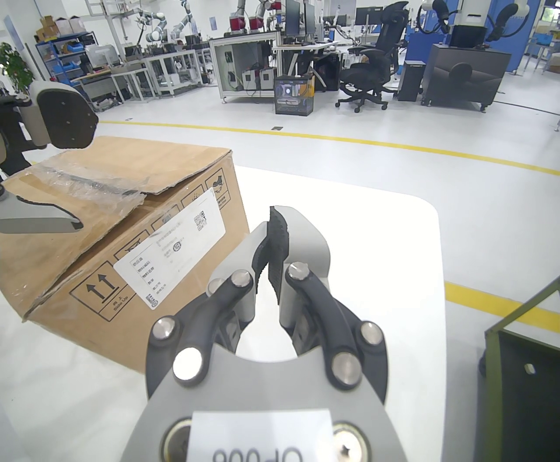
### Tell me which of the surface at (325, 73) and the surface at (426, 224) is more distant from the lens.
The surface at (325, 73) lies farther out.

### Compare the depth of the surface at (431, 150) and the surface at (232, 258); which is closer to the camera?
The surface at (232, 258) sits closer.

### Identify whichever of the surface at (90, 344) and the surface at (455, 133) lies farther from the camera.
It would be the surface at (455, 133).

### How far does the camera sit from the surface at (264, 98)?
336 cm, roughly.

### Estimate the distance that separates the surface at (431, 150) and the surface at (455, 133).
The distance is about 56 cm.

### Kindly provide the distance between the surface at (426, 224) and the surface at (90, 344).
Around 47 cm, point to point.

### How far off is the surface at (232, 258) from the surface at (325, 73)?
The distance is about 410 cm.

